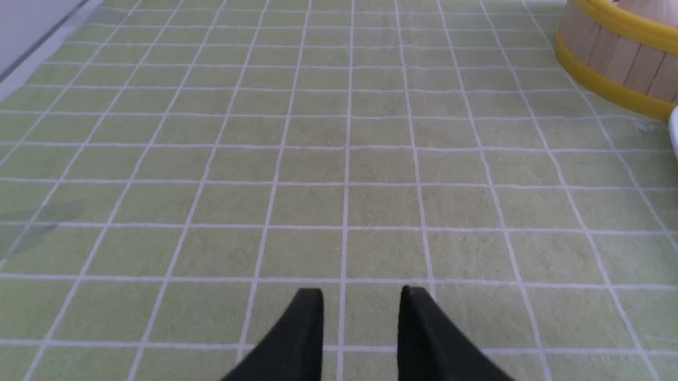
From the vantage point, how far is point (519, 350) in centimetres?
23.1

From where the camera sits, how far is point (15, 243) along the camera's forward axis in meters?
0.281

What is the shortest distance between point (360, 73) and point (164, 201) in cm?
20.9

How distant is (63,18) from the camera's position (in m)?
0.509

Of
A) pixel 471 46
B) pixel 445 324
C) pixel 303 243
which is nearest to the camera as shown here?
pixel 445 324

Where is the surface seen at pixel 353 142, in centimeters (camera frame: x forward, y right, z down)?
(35.1, 0.9, -4.0)

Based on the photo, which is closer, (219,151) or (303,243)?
(303,243)

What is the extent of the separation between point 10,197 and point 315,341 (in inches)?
11.61

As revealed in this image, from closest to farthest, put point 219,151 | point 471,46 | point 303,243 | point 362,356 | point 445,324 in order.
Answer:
point 445,324
point 362,356
point 303,243
point 219,151
point 471,46

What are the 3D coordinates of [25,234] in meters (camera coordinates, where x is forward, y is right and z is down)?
(0.286, -0.189, 0.022)

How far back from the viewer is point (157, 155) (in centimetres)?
34.0

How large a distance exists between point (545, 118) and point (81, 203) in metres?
0.336

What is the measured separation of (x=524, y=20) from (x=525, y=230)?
1.039 feet

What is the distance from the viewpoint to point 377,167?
330mm

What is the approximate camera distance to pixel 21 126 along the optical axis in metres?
0.366

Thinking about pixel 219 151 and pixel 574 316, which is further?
pixel 219 151

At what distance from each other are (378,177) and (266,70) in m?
0.174

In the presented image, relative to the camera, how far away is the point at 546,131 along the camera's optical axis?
1.178 ft

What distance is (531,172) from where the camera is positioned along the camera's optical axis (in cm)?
32.4

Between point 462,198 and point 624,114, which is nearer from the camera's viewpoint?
point 462,198

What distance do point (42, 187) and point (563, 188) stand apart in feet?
1.121

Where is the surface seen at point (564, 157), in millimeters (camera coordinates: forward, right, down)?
(337, 156, -27)

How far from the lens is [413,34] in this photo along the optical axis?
1.595ft
